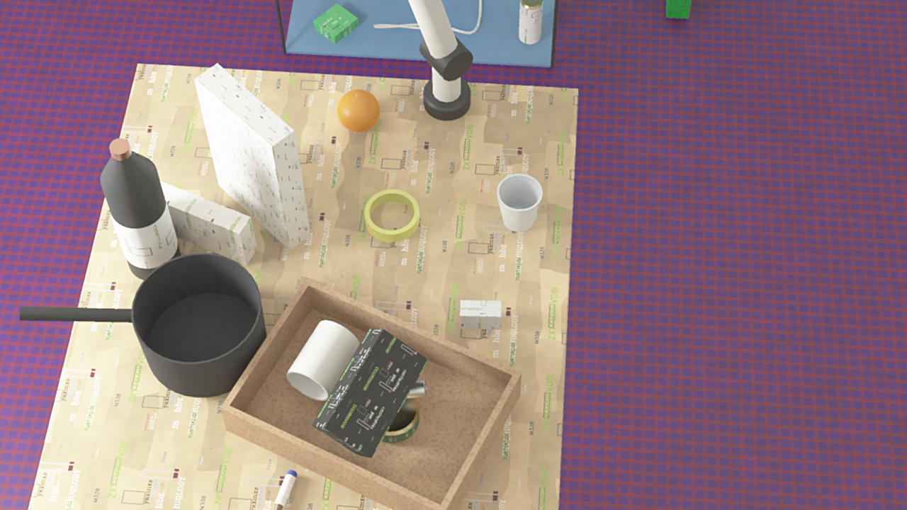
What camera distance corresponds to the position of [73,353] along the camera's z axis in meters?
2.499

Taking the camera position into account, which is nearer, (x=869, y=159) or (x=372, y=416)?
(x=372, y=416)

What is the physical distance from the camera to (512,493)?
236.1 centimetres

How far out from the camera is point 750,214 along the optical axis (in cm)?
352.6

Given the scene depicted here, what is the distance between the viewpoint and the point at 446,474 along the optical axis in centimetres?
237.6

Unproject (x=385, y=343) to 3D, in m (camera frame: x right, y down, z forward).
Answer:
(-0.102, 0.131, 2.322)

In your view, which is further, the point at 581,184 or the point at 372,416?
the point at 581,184

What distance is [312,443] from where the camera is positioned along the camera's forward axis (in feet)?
7.894

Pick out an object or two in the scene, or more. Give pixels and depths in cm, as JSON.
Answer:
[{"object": "mug", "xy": [322, 360], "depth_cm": 238.6}, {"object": "box", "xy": [370, 392], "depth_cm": 231.0}]

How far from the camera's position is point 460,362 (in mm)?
2434

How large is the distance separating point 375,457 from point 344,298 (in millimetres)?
257

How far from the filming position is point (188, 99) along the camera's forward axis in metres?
2.779

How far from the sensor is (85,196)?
357.0cm

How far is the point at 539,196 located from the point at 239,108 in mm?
517

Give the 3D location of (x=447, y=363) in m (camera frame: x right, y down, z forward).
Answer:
(-0.009, 0.171, 2.461)

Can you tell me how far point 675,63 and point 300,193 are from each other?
1524 mm

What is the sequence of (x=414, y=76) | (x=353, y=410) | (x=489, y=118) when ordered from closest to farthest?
(x=353, y=410)
(x=489, y=118)
(x=414, y=76)

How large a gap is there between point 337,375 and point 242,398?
15.0cm
